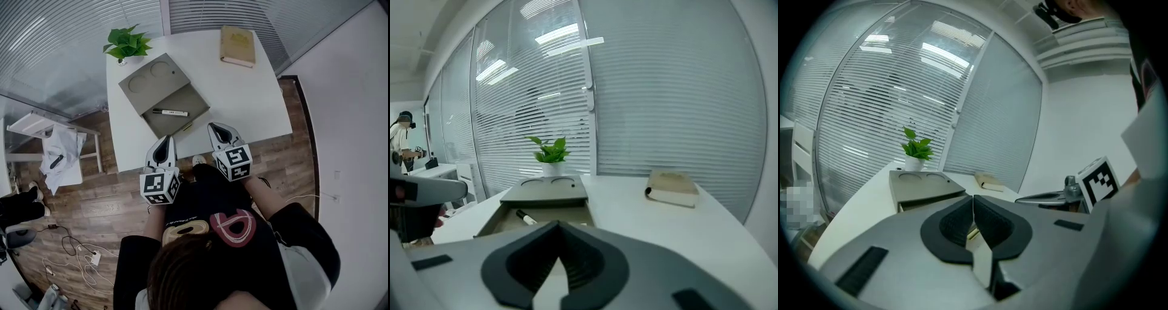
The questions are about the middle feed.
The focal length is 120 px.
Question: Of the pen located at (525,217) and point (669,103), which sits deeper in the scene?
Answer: point (669,103)

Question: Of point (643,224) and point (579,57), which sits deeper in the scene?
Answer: point (579,57)

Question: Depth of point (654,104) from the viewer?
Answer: about 51.7 centimetres

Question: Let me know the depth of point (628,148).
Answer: about 58.1 centimetres

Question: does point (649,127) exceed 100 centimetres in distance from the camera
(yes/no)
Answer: no

